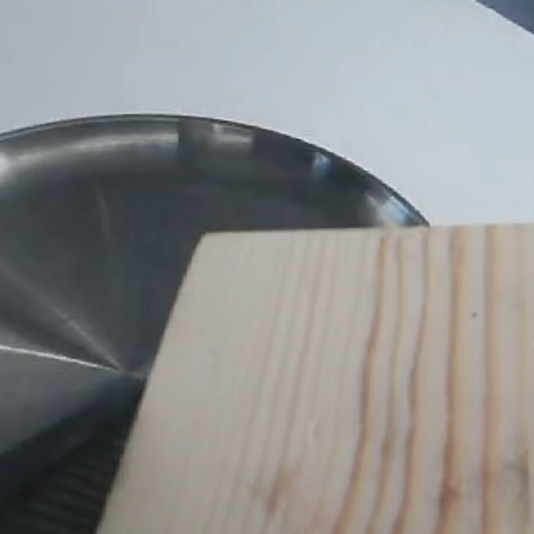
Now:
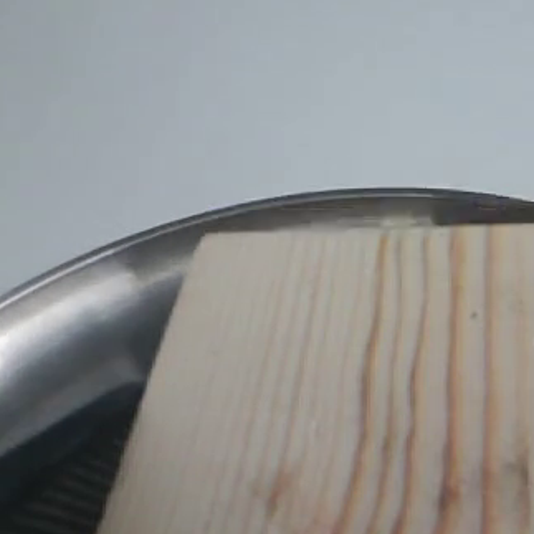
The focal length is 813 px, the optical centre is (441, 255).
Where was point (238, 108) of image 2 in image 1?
[67, 46]
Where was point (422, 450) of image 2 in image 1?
moved
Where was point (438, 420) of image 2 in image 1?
moved
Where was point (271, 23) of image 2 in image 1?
out of view
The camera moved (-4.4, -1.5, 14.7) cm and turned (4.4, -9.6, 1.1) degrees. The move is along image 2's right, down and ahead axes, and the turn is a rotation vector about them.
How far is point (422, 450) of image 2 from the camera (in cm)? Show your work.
Match in image 1: it moved, so can't triangulate
Estimated depth ≈ 8.7 cm
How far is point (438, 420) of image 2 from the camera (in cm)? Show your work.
Match in image 1: it moved, so can't triangulate
Estimated depth ≈ 8.8 cm
